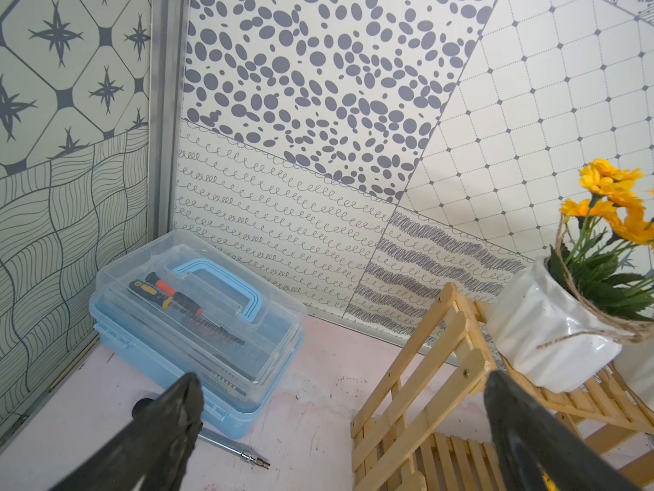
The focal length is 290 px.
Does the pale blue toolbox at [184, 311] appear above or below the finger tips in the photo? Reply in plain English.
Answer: The pale blue toolbox at [184, 311] appears above the finger tips in the photo.
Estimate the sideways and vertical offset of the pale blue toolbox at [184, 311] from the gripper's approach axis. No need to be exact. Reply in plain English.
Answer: Shift 21 cm left and 19 cm down.
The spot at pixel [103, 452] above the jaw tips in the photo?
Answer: No.
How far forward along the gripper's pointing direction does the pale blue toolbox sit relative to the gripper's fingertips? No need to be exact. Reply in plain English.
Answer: I'd say 24 cm.
